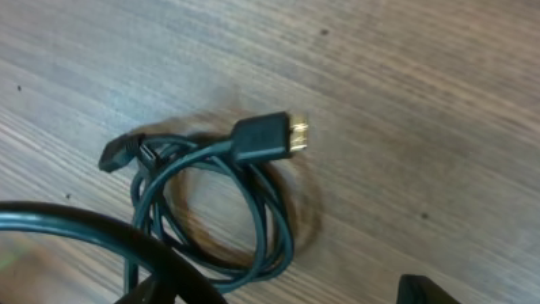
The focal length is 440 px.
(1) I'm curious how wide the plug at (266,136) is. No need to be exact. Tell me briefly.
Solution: The breadth of the plug at (266,136) is about 2 centimetres.
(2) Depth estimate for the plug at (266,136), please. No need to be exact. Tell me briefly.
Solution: From the lens, the plug at (266,136) is about 23 centimetres away.
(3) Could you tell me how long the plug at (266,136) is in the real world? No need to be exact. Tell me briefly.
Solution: The longest side of the plug at (266,136) is approximately 4 centimetres.
